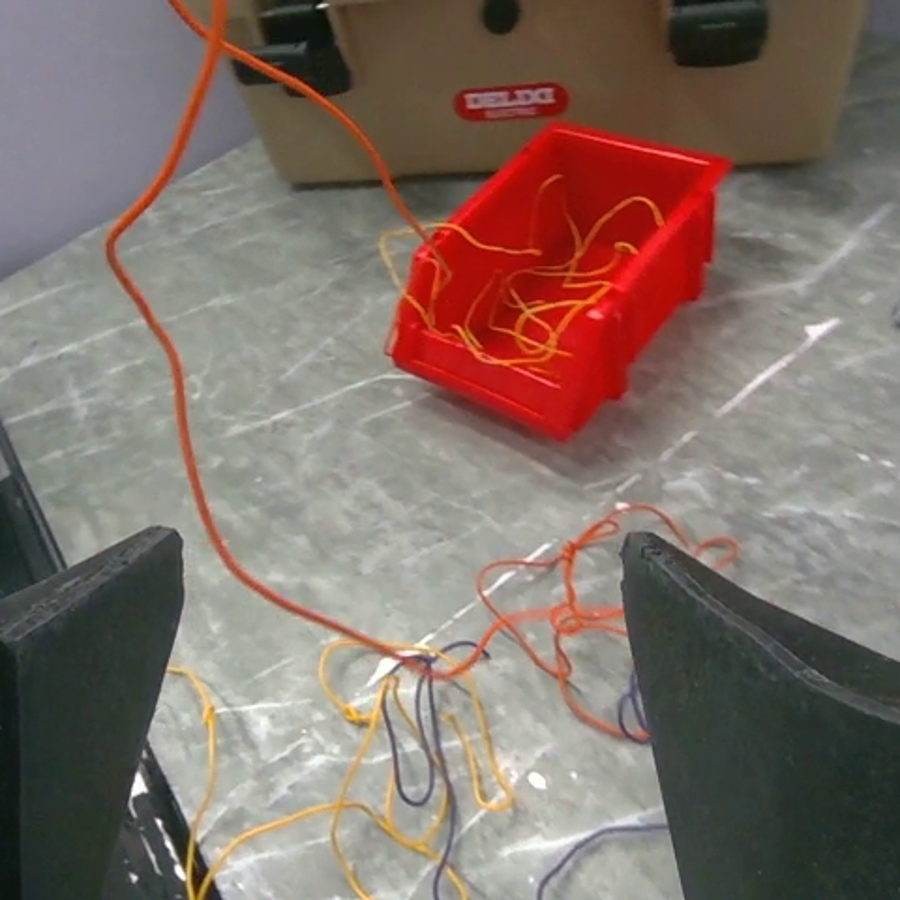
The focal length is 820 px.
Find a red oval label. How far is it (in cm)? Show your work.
Position in the image: (516, 102)
Edge pixels: (454, 107), (566, 97)
Size in pixels = sqrt((566 - 454)^2 + (107 - 97)^2) = 112 px
Real size ≈ 7.7 cm
Distance = focal length * real size / size in pixels = 820 * 7.7 / 112 = 56.4 cm
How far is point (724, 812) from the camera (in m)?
0.10
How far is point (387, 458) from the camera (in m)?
0.47
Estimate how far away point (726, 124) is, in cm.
53.1
